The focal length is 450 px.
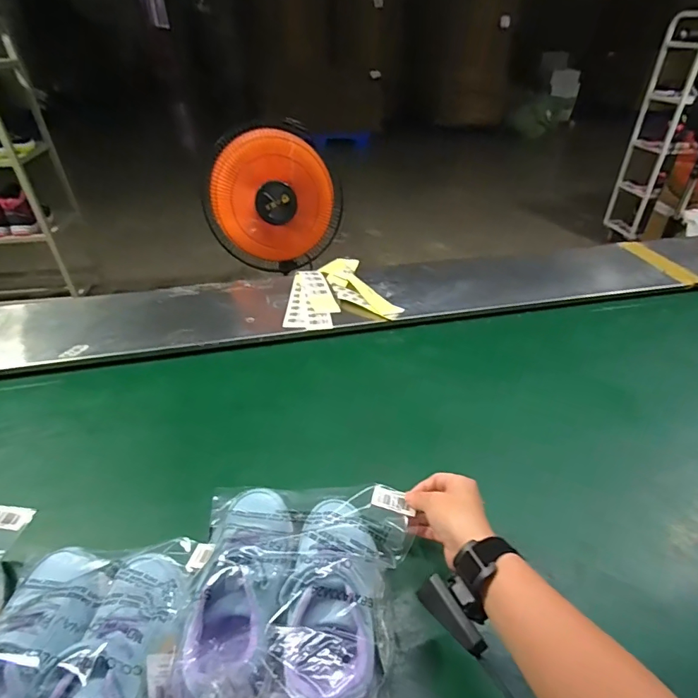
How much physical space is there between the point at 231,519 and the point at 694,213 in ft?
6.266

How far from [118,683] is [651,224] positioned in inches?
110.26

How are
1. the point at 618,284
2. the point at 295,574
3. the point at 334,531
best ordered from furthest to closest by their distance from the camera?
1. the point at 618,284
2. the point at 334,531
3. the point at 295,574

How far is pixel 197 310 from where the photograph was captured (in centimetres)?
92.7

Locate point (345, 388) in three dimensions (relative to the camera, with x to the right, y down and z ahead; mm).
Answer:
(-5, 75, 805)

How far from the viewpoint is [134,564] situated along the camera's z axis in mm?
425

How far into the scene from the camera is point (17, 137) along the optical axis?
1497 mm

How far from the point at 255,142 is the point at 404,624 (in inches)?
37.99

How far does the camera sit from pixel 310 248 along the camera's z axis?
1.172 m

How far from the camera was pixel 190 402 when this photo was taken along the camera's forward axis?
71.1cm

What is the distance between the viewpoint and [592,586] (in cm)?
46.9

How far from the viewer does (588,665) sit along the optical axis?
28.2 cm

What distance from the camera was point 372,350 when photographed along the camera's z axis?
2.805ft

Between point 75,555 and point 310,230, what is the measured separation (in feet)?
2.856

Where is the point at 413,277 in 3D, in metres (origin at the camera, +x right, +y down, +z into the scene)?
(0.153, -0.159, 1.065)

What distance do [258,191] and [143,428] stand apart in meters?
0.610

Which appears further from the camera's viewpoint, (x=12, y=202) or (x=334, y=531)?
(x=12, y=202)

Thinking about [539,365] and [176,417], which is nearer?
[176,417]

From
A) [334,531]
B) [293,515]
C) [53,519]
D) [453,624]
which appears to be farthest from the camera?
[53,519]

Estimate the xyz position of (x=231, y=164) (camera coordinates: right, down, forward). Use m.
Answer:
(-0.255, -0.398, 1.048)

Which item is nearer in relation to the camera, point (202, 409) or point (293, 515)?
point (293, 515)

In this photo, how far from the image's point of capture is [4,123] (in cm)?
144.5

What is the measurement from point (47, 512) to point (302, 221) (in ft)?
2.620
